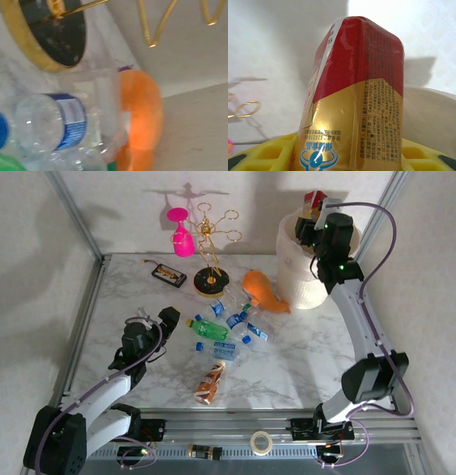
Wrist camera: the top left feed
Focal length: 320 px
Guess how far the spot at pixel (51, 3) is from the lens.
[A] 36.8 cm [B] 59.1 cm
A

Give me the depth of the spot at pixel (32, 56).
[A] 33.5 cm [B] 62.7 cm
A

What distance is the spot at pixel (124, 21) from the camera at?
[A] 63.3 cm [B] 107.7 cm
A

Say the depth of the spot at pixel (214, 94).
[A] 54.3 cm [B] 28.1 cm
A

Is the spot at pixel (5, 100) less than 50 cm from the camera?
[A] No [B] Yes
B

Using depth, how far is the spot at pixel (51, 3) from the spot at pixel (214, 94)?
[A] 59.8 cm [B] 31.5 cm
B

